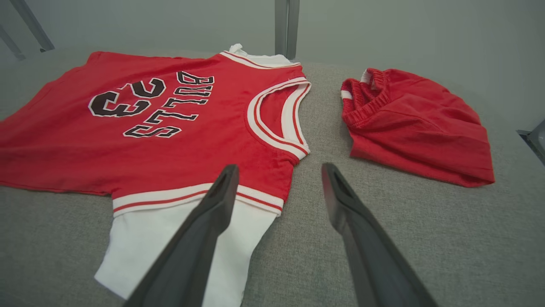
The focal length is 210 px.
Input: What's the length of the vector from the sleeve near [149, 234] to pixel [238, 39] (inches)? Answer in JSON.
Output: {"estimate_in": 25.1}
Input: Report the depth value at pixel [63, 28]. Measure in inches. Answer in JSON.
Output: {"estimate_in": 27.2}
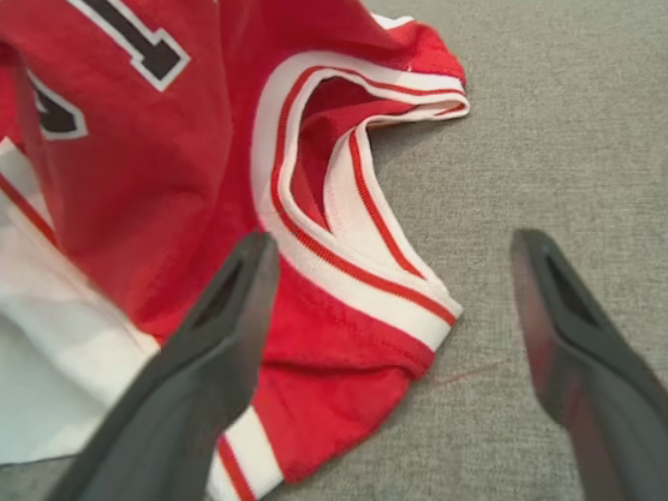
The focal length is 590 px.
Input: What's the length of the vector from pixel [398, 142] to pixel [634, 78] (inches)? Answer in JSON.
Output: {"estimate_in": 4.3}
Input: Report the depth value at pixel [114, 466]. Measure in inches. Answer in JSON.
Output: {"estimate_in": 2.7}
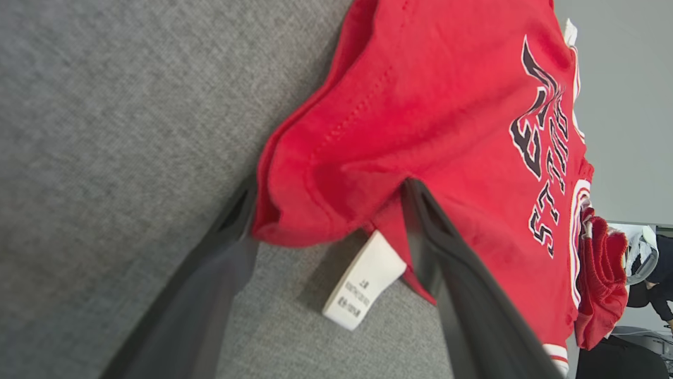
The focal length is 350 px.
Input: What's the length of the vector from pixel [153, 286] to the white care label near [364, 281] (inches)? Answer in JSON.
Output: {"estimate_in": 2.8}
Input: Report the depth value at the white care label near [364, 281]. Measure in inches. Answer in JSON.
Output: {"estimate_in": 5.0}
